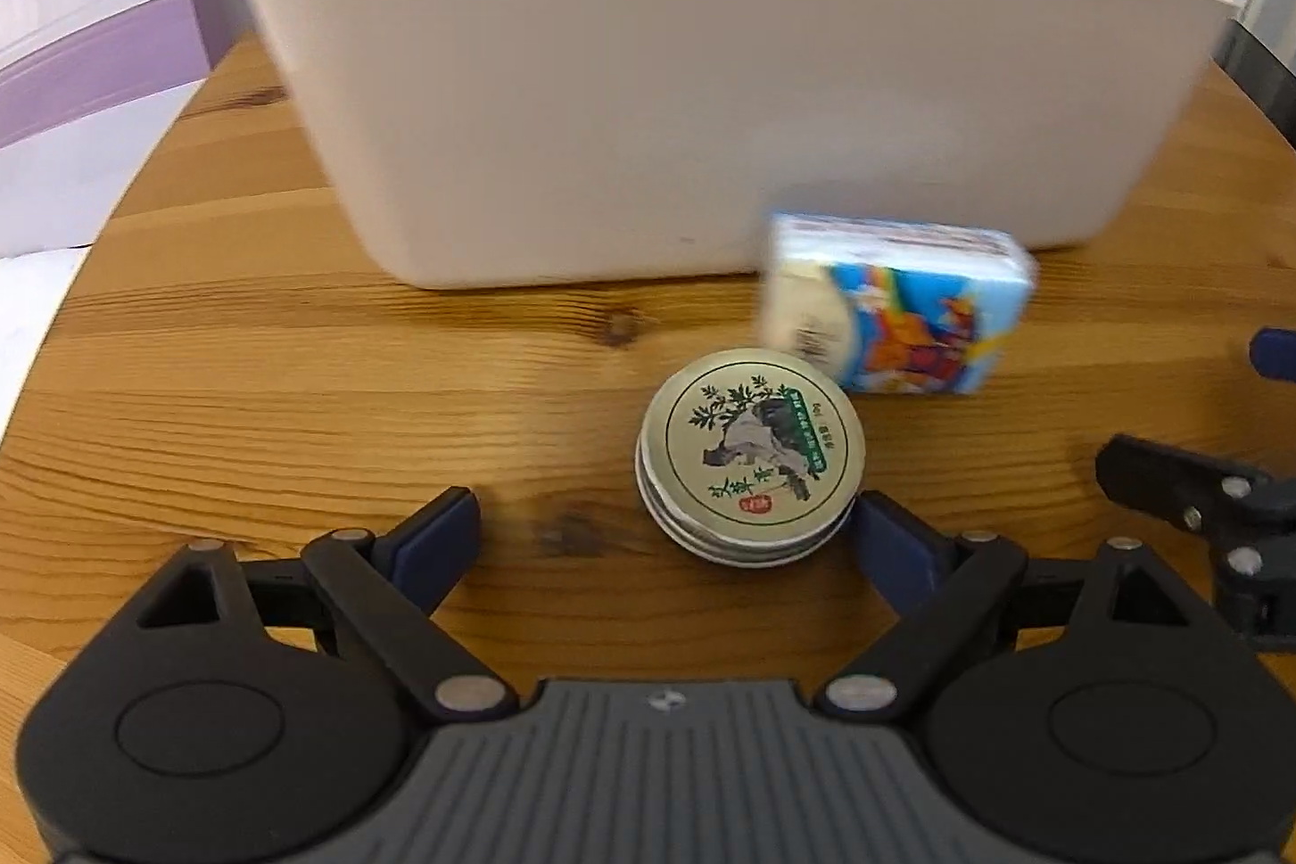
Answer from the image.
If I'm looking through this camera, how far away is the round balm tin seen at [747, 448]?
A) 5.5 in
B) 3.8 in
A
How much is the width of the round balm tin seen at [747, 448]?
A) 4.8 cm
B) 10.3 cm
A
